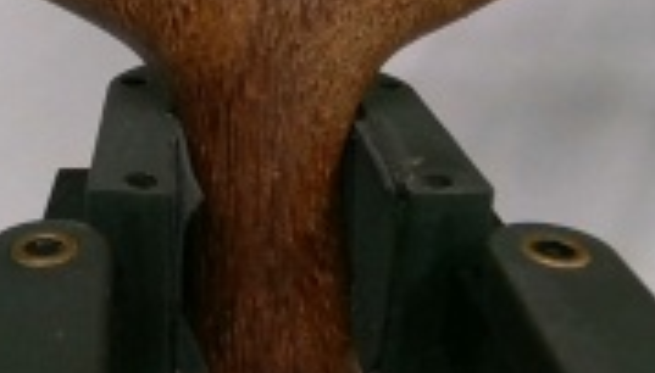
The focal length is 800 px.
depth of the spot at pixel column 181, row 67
~8 cm
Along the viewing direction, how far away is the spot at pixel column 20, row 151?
~19 cm
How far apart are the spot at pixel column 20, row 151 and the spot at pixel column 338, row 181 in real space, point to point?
~13 cm
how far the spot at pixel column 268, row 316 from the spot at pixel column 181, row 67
~3 cm
